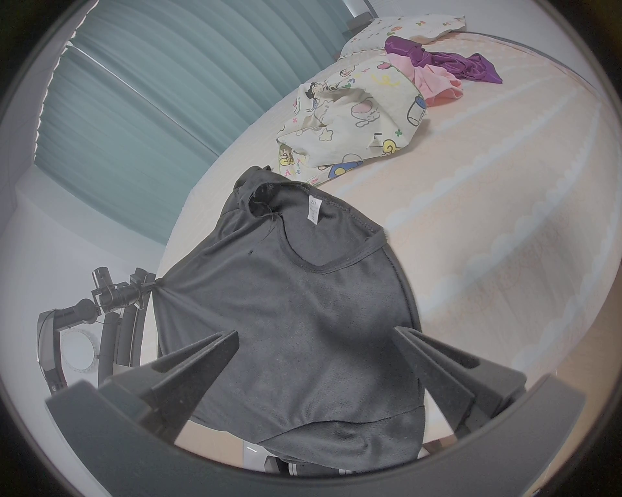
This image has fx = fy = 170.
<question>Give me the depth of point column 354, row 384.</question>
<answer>It's 10.4 centimetres away.</answer>
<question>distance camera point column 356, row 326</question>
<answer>Estimated at 12.5 centimetres.</answer>
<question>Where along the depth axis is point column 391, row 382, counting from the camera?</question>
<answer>9.1 centimetres.</answer>
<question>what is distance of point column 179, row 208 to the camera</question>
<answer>Depth: 166.1 centimetres.</answer>
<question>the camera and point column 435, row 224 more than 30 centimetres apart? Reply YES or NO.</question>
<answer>NO</answer>
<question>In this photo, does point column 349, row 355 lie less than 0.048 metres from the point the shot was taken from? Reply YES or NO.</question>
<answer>NO</answer>
